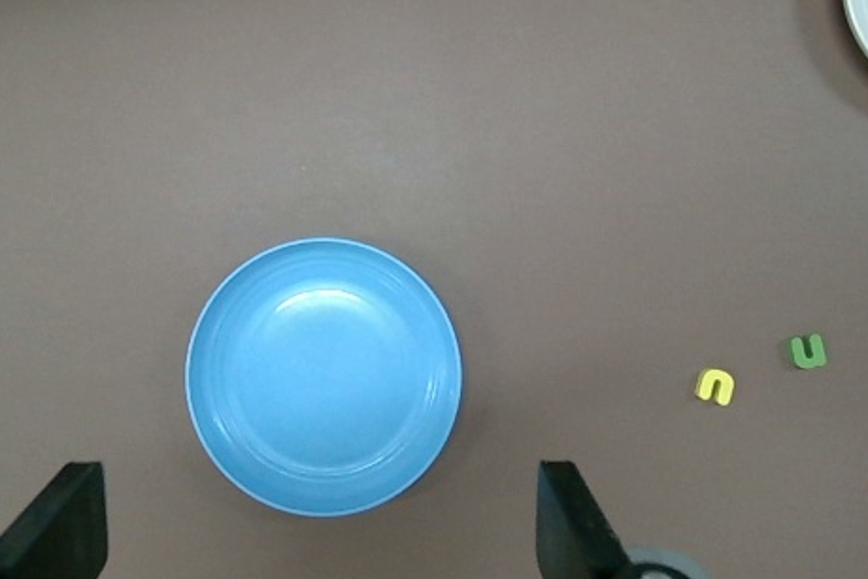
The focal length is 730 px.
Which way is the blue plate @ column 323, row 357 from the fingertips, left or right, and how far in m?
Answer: 0.025 m to the left.
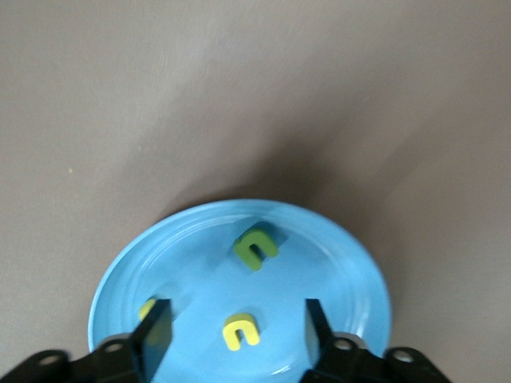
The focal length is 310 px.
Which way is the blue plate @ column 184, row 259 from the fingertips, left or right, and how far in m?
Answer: 0.039 m to the left.
